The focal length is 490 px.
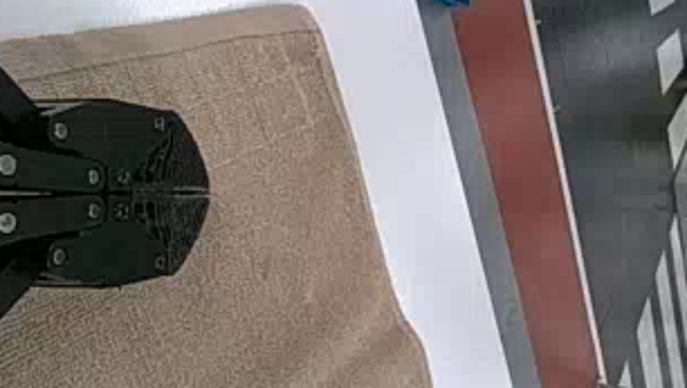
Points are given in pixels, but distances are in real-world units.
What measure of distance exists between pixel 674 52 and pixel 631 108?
3.003 metres

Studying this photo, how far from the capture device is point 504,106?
2318 mm

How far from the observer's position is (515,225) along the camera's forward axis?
232.9cm

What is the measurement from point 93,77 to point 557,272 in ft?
9.405

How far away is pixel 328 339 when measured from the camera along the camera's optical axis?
29.3 centimetres

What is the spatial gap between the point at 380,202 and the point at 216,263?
134 millimetres

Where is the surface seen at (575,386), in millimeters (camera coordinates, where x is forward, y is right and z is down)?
(2802, 1384, 1151)

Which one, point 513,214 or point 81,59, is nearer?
point 81,59

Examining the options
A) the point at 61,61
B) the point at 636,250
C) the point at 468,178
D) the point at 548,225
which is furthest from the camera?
the point at 636,250

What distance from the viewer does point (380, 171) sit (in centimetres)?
34.6

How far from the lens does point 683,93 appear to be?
670.2cm

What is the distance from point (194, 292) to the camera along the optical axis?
23.9 cm

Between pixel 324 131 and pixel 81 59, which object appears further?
pixel 324 131

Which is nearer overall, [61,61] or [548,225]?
[61,61]

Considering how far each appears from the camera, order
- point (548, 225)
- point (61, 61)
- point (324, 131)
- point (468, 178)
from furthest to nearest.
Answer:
1. point (548, 225)
2. point (468, 178)
3. point (324, 131)
4. point (61, 61)

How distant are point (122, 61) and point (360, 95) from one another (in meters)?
0.158

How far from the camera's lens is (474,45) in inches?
84.21

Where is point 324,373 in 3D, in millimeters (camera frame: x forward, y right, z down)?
(288, -11, 106)

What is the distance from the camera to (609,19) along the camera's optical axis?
394.7 cm

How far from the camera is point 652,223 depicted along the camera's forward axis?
15.198 ft

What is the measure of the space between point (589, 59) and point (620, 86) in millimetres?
862

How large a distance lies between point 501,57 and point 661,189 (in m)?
3.859

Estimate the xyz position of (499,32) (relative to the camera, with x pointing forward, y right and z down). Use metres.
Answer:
(2.346, 0.770, -0.796)
